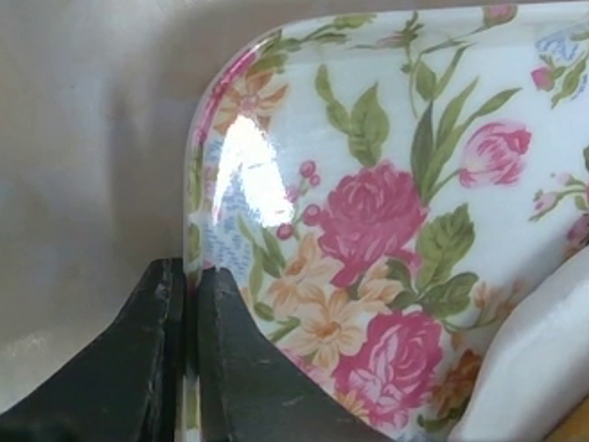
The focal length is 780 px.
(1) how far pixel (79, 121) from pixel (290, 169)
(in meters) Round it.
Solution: 0.04 m.
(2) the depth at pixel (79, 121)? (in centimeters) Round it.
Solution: 13 cm.
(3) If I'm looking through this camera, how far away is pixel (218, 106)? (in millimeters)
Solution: 142 mm.
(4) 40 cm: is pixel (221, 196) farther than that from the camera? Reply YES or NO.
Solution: NO.
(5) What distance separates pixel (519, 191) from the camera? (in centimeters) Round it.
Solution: 19 cm.
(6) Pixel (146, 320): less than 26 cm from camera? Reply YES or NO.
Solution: YES.
